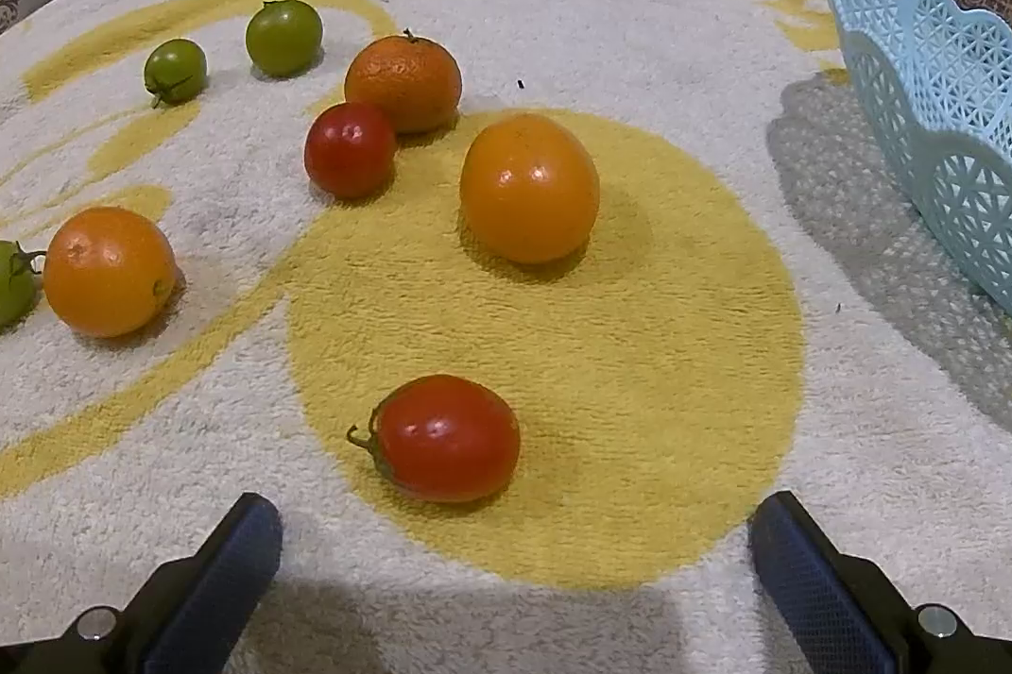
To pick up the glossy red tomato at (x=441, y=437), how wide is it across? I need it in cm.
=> 2.5
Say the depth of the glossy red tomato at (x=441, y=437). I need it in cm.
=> 10.0
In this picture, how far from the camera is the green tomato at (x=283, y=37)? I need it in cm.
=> 20.6
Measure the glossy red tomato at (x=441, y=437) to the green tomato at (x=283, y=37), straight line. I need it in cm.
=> 19.6
